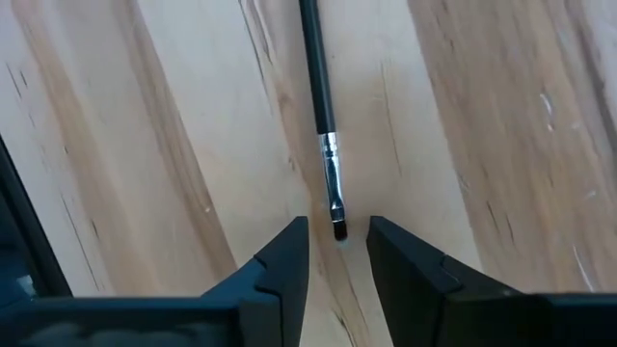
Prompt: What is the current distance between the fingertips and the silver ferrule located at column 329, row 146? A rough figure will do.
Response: ~3 centimeters

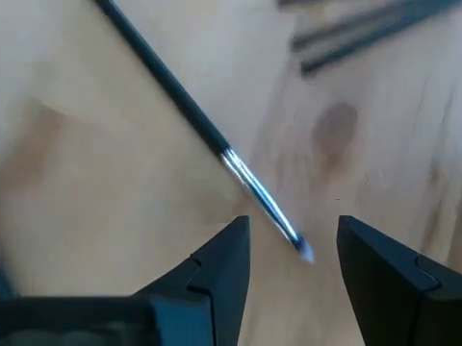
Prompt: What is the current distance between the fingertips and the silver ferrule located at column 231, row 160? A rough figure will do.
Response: ~4 centimeters

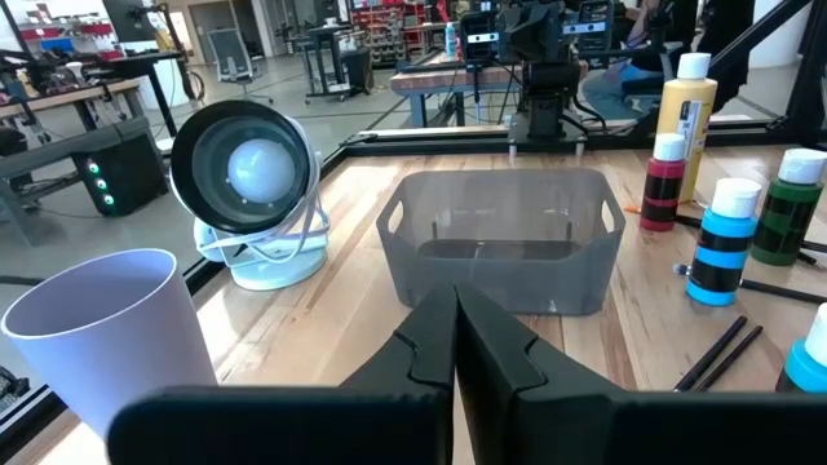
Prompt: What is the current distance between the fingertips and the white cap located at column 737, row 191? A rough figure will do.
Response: ~29 centimeters

